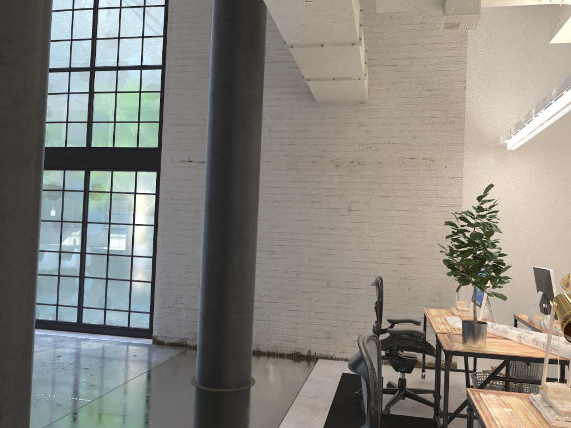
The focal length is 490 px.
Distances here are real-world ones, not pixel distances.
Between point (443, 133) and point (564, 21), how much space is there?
1902 millimetres

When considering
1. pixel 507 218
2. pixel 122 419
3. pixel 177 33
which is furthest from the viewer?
pixel 177 33

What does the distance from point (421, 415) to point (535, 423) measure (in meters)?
2.23

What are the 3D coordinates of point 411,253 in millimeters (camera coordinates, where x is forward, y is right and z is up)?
(5562, 1414, -363)

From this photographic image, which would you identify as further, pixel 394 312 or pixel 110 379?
pixel 394 312

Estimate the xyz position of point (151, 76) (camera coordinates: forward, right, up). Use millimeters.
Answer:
(6643, -1794, 1949)

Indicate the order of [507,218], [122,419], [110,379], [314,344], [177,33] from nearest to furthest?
[122,419], [110,379], [507,218], [314,344], [177,33]

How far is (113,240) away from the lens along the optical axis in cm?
668

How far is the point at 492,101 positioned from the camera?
544cm

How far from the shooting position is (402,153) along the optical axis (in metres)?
5.62

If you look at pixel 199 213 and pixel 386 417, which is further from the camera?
pixel 199 213

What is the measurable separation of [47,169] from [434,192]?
5.16 meters

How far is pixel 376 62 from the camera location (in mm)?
5716

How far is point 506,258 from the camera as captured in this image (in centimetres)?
536

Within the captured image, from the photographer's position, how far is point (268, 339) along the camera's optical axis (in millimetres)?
5863

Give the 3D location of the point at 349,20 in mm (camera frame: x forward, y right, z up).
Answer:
(3606, 470, 1465)

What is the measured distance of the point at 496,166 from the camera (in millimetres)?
5410

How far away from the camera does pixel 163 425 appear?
3.61 m

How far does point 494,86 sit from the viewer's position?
17.9 ft

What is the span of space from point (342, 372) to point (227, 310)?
5.03ft

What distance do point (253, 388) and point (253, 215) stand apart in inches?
62.8

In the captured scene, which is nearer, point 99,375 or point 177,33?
point 99,375

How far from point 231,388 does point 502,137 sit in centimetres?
362
